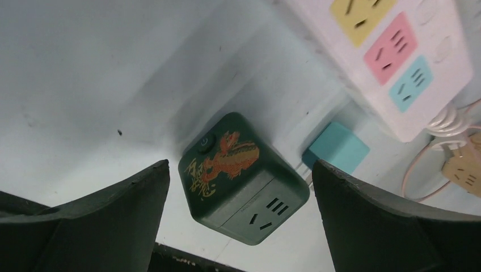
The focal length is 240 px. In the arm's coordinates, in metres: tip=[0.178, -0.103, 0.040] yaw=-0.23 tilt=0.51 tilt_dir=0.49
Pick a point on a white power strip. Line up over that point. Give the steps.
White power strip: pixel (391, 41)
Going straight down, the gripper lands at: (239, 167)
Error right in the image ≈ 0.101 m
Error up in the image ≈ 0.067 m
Image right, in the arm's axes = (cos(yaw), sin(yaw)) = (cos(-0.23), sin(-0.23)) = (0.974, -0.228)
Image up, in the arm's axes = (-sin(yaw), cos(yaw)) = (0.228, 0.974)
Move = error right × image right + error up × image up = 0.101 × (0.974, -0.228) + 0.067 × (0.228, 0.974) = (0.114, 0.042) m
Goal = tip + move = (0.178, -0.103) + (0.114, 0.042) = (0.292, -0.061) m
Length of the move = √(0.114² + 0.042²) = 0.121 m
Lined up to begin with (within 0.02 m)? 0.121 ≥ 0.02, so no
